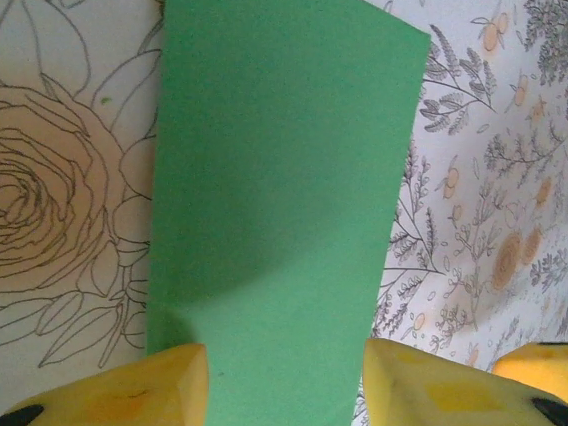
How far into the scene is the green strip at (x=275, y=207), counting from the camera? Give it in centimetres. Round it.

About 11cm.

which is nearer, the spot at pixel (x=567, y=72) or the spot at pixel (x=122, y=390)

The spot at pixel (x=122, y=390).

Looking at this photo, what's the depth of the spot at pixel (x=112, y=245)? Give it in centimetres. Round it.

About 8cm.

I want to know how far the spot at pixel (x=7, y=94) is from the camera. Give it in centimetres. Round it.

About 7cm.

